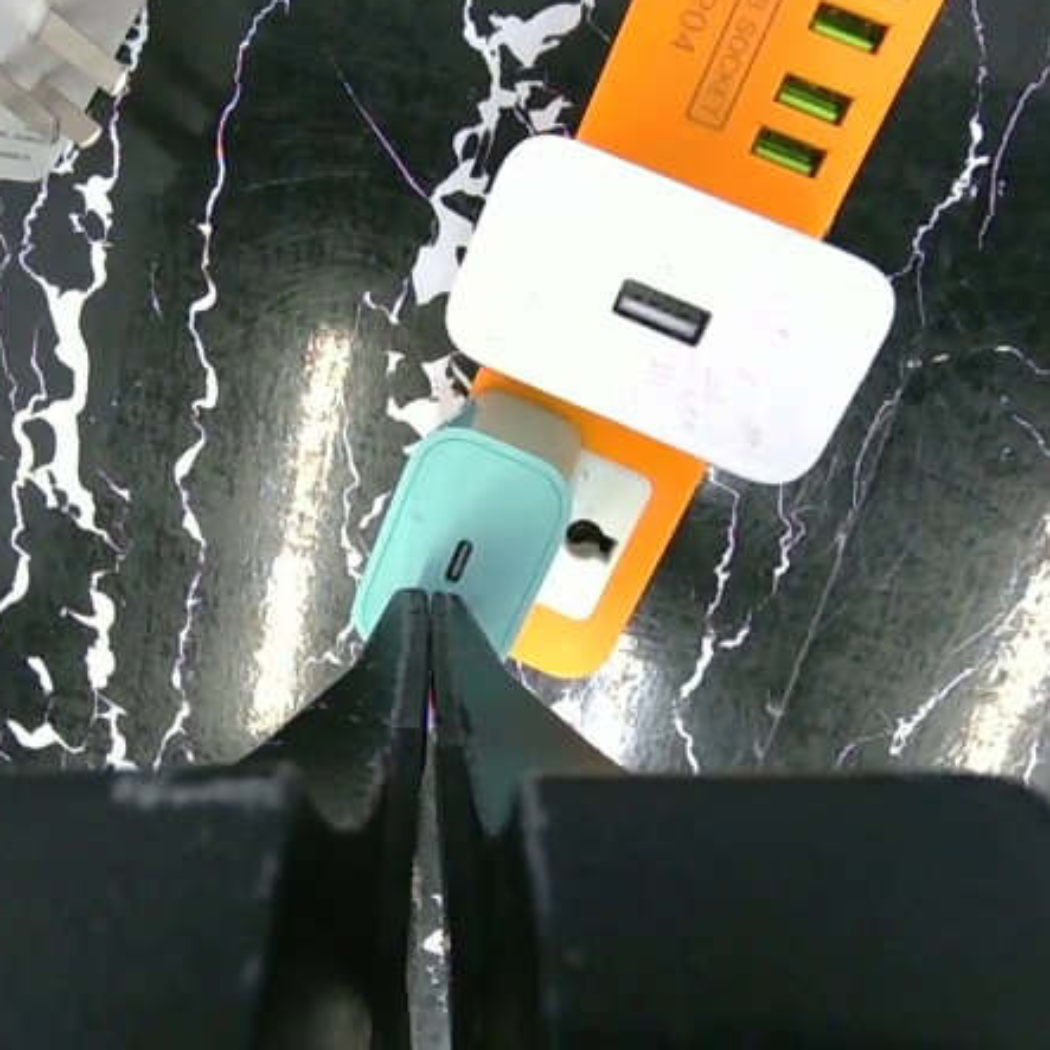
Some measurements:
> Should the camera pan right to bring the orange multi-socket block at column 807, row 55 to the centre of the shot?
yes
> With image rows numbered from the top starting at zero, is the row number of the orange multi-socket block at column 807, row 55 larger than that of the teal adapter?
no
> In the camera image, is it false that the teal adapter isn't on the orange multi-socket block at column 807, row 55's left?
yes
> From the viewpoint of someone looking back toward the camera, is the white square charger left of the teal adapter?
yes
